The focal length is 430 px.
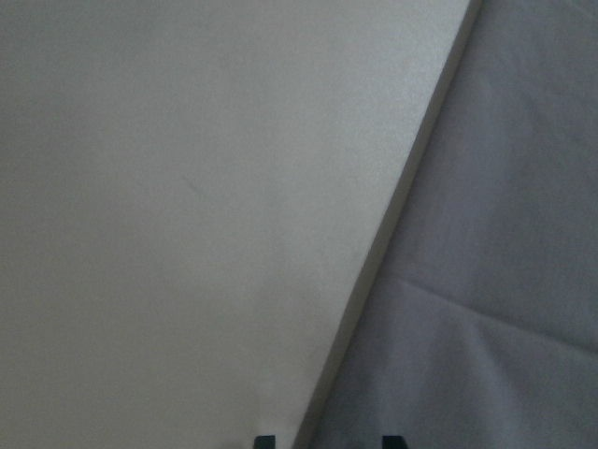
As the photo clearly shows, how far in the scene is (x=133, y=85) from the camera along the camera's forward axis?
167 millimetres

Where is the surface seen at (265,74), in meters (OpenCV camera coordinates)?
(-0.014, -0.064, 0.182)

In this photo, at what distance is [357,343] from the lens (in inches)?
7.03

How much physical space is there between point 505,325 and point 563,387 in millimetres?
41

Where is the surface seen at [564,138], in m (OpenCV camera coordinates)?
(0.134, -0.044, 0.218)

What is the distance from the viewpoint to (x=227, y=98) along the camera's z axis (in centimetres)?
17.6

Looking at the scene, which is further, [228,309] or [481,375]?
[481,375]

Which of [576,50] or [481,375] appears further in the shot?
[576,50]

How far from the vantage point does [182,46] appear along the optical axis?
0.571 ft

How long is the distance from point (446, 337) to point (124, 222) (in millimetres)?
140

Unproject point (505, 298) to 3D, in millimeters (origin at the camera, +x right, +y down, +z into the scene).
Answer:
(94, 33, 198)

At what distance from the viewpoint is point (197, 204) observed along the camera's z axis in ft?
0.553

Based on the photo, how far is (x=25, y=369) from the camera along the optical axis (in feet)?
0.483

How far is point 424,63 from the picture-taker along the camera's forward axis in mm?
202

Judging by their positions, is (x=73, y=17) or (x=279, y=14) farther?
(x=279, y=14)

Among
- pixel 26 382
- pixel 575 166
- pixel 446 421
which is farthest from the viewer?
pixel 575 166

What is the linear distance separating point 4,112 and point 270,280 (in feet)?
0.374

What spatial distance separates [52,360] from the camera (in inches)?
5.90

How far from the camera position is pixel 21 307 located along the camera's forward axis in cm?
14.9

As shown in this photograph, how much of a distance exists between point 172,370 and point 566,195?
19.9 centimetres

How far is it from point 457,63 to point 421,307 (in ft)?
0.383

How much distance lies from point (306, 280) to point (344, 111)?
7.4 centimetres

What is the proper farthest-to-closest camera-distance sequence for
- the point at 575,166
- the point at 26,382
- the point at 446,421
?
the point at 575,166 > the point at 446,421 > the point at 26,382
